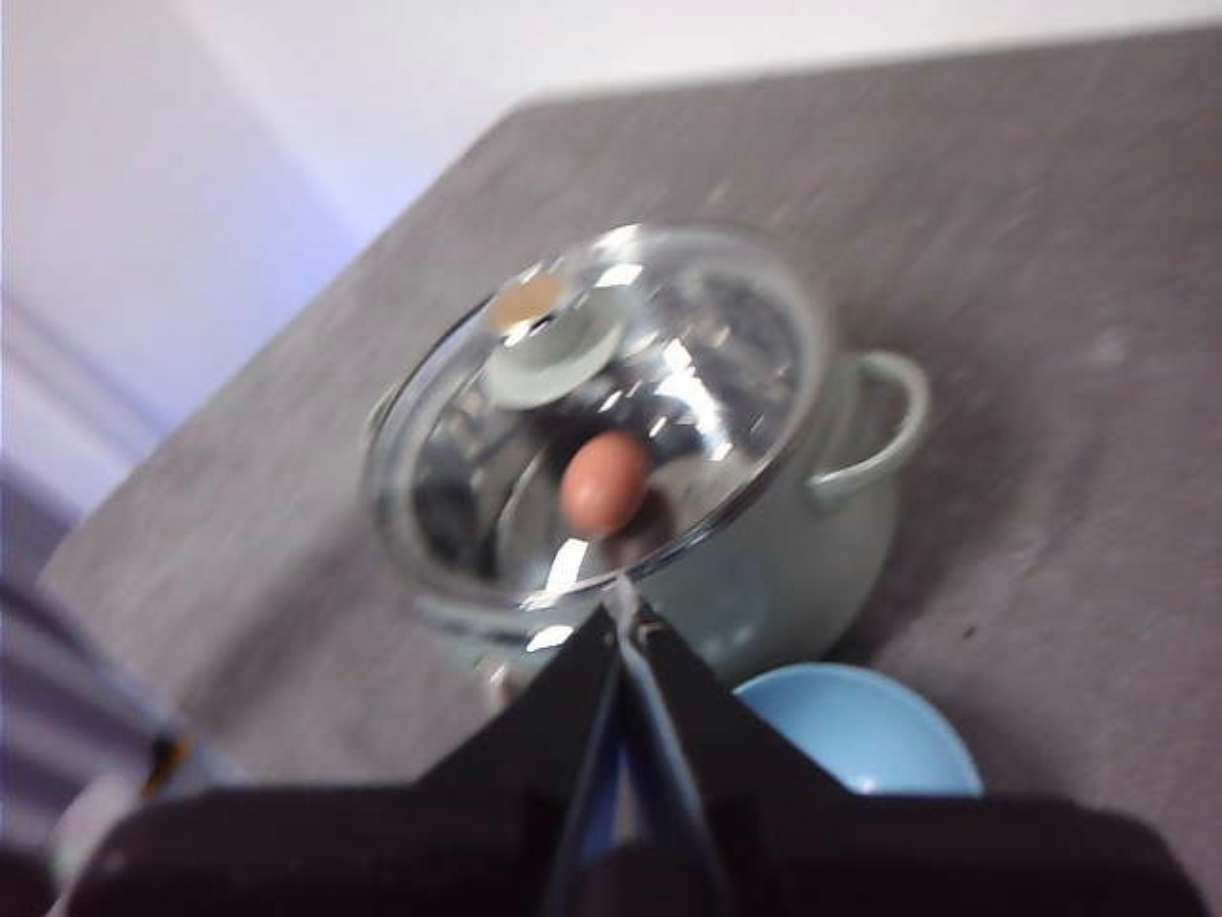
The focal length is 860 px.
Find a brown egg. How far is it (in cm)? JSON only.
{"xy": [604, 478], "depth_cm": 43.3}
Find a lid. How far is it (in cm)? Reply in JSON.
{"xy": [676, 339], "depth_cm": 47.2}
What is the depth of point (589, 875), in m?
0.078
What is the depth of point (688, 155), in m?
0.811
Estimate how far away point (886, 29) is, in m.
0.762
